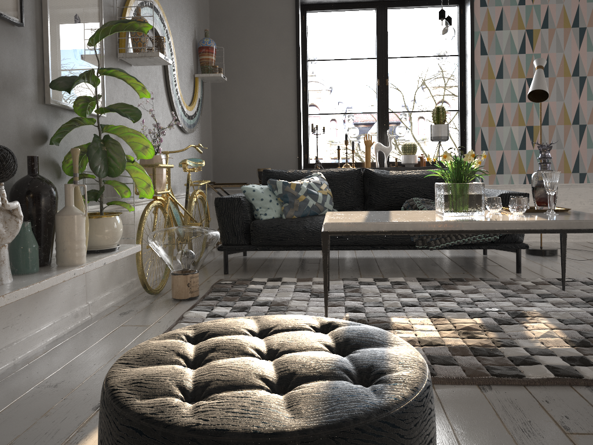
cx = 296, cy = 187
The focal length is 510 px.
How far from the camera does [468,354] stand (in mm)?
2031

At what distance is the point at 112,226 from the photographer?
2.42 m

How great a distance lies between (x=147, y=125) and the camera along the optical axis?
3673 millimetres

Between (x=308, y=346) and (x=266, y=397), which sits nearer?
(x=266, y=397)

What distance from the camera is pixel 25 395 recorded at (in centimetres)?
177

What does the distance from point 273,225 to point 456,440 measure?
2.49 m

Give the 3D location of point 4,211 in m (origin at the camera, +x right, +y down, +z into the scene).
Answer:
(-1.01, 0.08, 1.77)

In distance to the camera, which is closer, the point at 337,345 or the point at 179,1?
the point at 337,345

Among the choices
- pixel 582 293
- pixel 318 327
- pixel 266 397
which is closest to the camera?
pixel 266 397

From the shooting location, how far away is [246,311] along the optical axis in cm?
275

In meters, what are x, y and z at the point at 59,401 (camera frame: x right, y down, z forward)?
(-0.80, 0.72, 1.73)

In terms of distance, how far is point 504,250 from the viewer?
376cm

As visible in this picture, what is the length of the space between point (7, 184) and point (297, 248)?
2106 mm

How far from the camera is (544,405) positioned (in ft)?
5.34

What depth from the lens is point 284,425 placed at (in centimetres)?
85

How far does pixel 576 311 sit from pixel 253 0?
4.28 m

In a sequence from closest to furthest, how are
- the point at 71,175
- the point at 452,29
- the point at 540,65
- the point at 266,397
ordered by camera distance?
the point at 266,397 < the point at 71,175 < the point at 452,29 < the point at 540,65

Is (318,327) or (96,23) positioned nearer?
(318,327)

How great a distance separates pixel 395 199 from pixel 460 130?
1731 mm

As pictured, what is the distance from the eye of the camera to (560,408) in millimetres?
1609

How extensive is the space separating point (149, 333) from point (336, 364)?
63.5 inches

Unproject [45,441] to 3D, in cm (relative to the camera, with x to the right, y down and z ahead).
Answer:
(-71, 72, 146)

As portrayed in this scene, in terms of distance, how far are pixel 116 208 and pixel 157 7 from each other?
1.63 meters
